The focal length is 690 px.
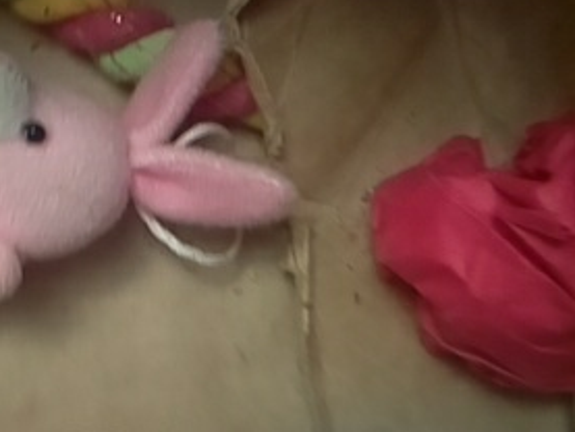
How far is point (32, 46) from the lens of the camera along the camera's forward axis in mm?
154

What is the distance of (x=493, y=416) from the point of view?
16.3cm

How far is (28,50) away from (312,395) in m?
0.102

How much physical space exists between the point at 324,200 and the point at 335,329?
2.9 cm

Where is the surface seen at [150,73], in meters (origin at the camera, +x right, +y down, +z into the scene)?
(-0.027, -0.029, 0.138)

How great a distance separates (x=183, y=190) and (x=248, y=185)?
0.50 inches

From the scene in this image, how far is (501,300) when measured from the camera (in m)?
0.130

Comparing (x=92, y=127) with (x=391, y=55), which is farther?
(x=391, y=55)

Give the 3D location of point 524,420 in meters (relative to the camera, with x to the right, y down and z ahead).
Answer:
(0.054, 0.046, 0.164)

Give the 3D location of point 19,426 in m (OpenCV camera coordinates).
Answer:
(-0.058, 0.047, 0.142)

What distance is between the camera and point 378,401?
6.19 inches

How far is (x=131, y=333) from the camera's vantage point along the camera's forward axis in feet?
0.498

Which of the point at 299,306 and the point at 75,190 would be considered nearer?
the point at 75,190

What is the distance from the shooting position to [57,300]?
14.9 cm

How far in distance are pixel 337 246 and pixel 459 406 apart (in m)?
0.045

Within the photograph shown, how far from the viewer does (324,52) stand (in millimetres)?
159

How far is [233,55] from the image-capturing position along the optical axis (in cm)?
14.4

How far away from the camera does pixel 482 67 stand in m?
0.168

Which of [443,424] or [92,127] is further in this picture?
[443,424]

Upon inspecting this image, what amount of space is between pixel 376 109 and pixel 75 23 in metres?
0.069

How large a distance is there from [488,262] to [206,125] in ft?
0.195
